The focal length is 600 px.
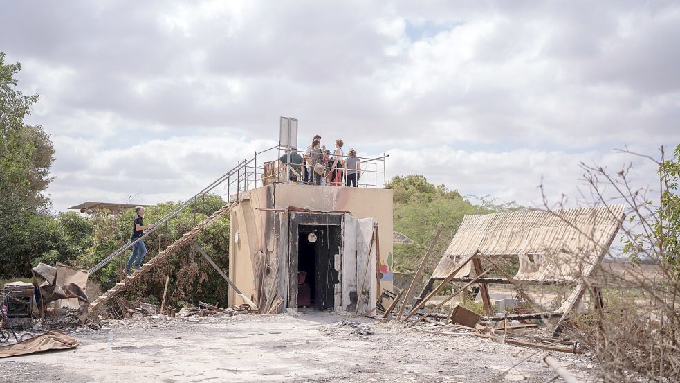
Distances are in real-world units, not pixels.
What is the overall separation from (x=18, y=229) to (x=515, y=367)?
20.5 meters

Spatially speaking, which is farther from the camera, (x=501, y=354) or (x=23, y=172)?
(x=23, y=172)

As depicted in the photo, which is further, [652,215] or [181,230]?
[181,230]

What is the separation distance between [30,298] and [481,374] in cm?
895

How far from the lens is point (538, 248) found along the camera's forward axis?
13891mm

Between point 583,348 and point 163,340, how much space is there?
24.7ft

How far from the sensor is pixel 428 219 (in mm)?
30141

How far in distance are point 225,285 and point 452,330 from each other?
1240 cm

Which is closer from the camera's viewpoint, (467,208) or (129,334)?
(129,334)

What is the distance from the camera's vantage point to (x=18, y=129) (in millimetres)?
22484

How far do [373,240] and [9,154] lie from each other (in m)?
15.5

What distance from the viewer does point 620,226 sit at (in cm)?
500

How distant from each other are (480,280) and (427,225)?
1643cm

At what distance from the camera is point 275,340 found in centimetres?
1162

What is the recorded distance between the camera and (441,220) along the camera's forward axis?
30.0 m

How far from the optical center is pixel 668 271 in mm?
5102

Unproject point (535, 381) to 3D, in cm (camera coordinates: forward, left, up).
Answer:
(793, -259, -251)

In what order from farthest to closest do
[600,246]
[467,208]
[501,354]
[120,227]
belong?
[467,208]
[120,227]
[501,354]
[600,246]

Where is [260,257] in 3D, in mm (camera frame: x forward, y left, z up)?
(16891, 2248, -1857)

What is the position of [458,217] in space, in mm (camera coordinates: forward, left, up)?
(29844, -5940, -1312)

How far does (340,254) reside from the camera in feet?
51.7

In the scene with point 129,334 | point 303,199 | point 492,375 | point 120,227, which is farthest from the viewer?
point 120,227

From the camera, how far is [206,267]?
73.0 ft
